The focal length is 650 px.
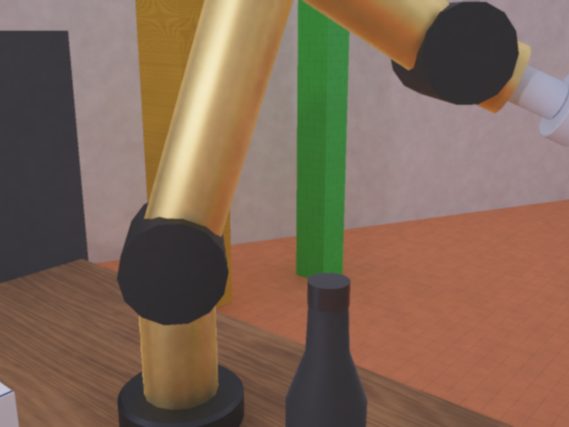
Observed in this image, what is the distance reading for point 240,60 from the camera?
556mm

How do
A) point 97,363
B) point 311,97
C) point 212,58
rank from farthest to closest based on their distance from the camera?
point 311,97 → point 97,363 → point 212,58

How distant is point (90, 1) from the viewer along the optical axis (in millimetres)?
2628

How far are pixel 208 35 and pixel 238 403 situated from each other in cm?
36.1

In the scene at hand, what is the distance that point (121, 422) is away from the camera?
64.9 centimetres

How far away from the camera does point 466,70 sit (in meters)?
0.62

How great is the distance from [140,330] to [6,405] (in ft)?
0.84

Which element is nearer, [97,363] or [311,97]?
[97,363]

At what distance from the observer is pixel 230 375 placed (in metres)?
0.70

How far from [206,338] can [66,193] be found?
57.5 cm

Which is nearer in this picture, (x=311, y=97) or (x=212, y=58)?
(x=212, y=58)

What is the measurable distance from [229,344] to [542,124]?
18.38 inches

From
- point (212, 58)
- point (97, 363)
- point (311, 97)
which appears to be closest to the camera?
point (212, 58)

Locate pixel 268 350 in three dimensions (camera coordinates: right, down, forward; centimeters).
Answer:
(-2.0, 17.5, 82.9)

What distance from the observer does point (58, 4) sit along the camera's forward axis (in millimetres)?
2587

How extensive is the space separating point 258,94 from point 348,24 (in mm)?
112

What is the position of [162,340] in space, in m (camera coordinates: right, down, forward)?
(-0.116, 0.121, 0.621)

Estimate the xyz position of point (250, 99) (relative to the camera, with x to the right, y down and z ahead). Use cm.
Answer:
(-3.0, -10.1, 57.4)

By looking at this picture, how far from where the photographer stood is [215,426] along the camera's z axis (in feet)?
2.07

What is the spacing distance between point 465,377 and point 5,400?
1.77m

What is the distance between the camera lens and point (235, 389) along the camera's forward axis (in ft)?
2.22

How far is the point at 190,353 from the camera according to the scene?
0.63 m
